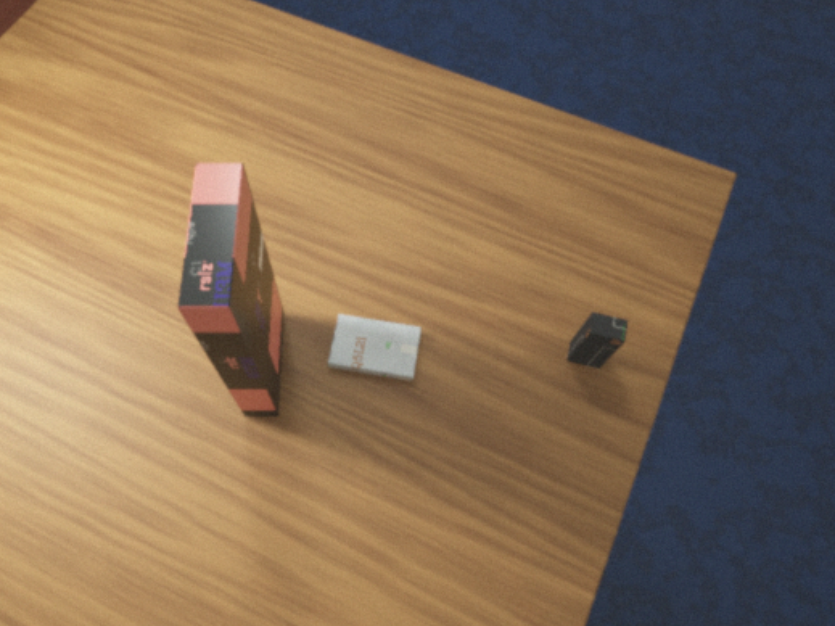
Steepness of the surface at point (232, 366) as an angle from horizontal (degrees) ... 90
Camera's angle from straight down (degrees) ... 27
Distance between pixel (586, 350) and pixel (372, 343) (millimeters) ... 171
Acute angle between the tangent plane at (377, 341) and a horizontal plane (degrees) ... 0
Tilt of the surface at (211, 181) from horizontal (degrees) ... 0
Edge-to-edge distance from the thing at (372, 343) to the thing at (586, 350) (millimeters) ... 124
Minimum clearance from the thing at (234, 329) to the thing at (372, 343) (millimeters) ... 39
